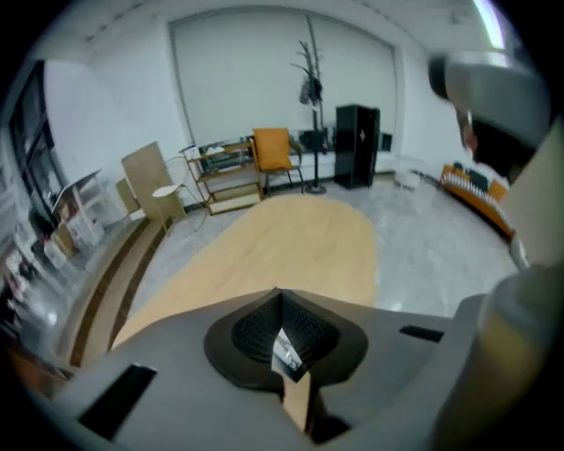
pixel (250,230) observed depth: 0.491 m
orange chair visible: yes
